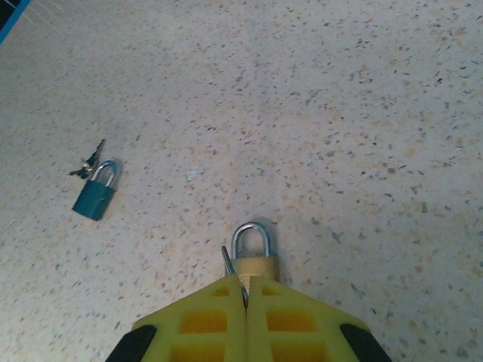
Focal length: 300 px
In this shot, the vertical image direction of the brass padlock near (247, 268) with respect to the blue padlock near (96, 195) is down.
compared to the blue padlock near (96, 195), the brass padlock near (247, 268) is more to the right in this shot.
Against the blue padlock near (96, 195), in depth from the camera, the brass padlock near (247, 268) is closer.
